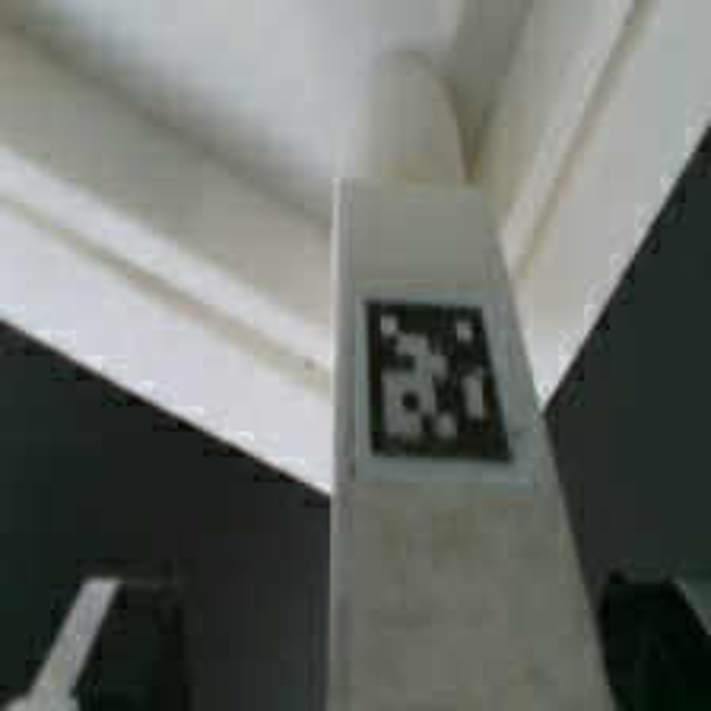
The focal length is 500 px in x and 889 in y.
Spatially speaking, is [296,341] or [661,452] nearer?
[296,341]

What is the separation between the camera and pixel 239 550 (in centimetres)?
20.8

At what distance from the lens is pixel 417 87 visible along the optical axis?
0.122 m

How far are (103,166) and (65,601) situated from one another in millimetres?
155

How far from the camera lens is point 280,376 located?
0.433 ft

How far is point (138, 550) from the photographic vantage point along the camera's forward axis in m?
0.209

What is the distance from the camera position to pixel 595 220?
0.112 meters

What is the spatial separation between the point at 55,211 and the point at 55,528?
0.393 ft

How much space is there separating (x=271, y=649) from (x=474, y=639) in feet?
0.651

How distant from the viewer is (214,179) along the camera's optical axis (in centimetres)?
13.4

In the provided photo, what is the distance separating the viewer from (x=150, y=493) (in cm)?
19.5

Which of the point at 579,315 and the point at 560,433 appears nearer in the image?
the point at 579,315

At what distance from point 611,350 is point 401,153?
9.3 centimetres

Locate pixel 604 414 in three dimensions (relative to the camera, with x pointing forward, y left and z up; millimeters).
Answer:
(176, -85, -13)

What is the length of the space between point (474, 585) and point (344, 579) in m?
0.016

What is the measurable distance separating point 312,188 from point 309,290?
1.9cm

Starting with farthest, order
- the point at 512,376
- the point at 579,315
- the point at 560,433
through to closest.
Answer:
1. the point at 560,433
2. the point at 579,315
3. the point at 512,376

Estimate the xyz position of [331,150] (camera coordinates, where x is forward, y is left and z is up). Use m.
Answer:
(0.136, 0.008, 0.030)

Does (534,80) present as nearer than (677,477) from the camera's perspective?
Yes

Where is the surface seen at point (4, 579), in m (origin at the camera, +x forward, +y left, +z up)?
(0.219, 0.156, -0.056)

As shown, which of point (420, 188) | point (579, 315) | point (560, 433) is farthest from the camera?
point (560, 433)

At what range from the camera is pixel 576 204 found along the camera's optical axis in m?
0.111

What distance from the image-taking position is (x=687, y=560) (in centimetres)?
20.8
